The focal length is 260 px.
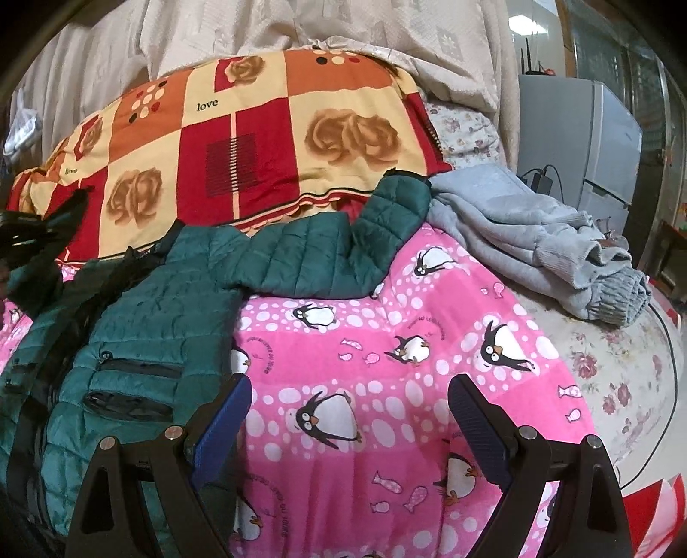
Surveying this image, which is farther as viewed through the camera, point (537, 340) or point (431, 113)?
point (431, 113)

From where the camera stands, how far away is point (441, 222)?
359mm

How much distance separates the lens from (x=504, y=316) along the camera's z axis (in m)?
0.208

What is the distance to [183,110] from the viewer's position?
421mm

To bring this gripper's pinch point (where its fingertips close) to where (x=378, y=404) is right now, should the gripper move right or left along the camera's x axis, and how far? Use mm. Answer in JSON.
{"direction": "right", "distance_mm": 26}

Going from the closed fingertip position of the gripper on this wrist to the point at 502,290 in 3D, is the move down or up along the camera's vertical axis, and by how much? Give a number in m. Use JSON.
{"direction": "up", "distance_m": 0.051}

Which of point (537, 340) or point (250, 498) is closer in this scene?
point (250, 498)

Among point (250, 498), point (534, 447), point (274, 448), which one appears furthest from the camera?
point (274, 448)

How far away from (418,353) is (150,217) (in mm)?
597

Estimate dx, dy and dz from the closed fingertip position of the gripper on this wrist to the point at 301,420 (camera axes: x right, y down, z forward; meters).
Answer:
(-0.037, 0.055, 0.065)

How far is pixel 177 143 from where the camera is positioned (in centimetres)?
43.7

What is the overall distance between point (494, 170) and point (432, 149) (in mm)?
133

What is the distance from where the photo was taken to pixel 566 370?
155 mm

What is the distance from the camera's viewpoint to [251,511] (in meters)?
0.136

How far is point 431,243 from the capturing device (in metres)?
0.324

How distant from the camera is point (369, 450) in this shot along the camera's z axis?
177mm

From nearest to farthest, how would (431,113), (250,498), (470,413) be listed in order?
(470,413), (250,498), (431,113)

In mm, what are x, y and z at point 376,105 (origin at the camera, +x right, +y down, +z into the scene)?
(65, -429, 449)

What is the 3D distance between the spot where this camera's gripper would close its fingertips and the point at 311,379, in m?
0.109

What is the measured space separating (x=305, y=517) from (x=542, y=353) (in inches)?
8.70

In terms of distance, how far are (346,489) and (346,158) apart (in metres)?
0.521

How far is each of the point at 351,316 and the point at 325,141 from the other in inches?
15.17

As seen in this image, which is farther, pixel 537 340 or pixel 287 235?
pixel 287 235

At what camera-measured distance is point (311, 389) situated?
8.65 inches

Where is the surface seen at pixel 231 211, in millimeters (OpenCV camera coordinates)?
(-232, -189, 476)

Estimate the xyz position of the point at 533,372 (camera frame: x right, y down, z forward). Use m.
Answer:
(0.145, 0.052, 0.163)

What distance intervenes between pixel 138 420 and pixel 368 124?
1.950 ft
